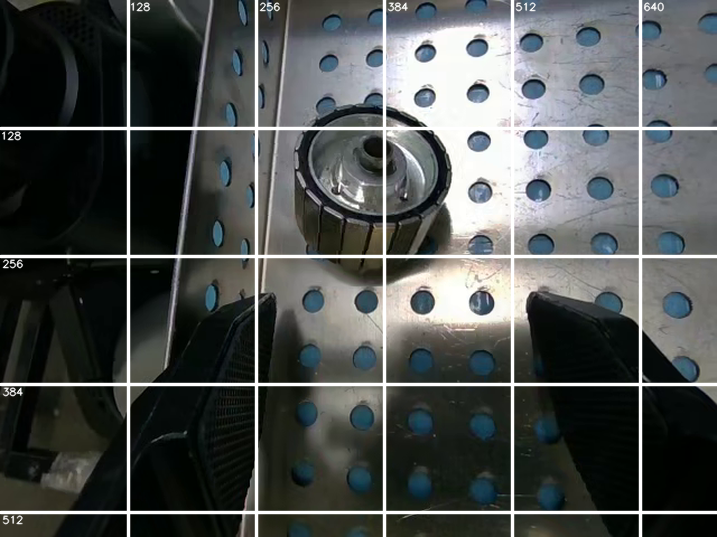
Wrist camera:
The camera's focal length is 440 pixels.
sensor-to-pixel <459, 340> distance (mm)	109
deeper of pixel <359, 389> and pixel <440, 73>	pixel <440, 73>
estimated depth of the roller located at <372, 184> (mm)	102
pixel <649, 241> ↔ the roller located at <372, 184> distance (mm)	76
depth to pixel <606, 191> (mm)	120
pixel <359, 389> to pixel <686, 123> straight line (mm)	116
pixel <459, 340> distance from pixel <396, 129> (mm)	55
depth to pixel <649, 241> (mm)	115
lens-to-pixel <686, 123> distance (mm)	121
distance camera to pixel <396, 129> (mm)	109
